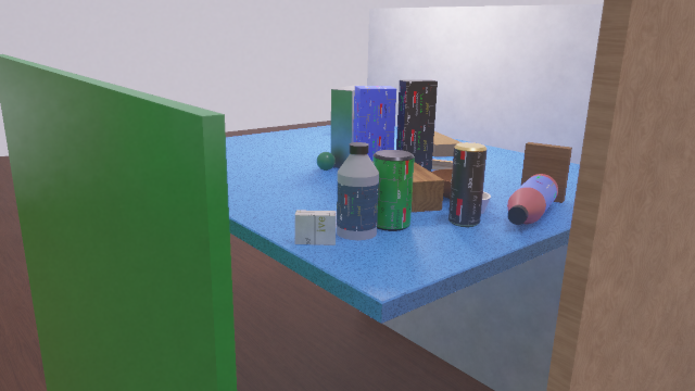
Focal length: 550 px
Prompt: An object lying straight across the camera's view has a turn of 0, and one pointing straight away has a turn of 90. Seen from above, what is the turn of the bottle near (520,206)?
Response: About 59 degrees.

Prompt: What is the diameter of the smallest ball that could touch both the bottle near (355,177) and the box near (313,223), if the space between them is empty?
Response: About 0.6in.

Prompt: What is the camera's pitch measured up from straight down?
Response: About 73 degrees.

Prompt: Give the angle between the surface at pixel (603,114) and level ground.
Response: About 90 degrees.

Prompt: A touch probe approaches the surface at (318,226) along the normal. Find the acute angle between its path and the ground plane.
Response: About 0 degrees.

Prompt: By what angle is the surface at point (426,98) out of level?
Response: About 90 degrees.

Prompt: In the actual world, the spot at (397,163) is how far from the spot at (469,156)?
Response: About 4.7in.

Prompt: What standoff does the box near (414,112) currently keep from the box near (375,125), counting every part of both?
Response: About 0.3in.

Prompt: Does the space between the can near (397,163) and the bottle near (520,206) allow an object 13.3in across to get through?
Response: No.

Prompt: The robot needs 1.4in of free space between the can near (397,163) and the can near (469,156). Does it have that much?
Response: Yes.

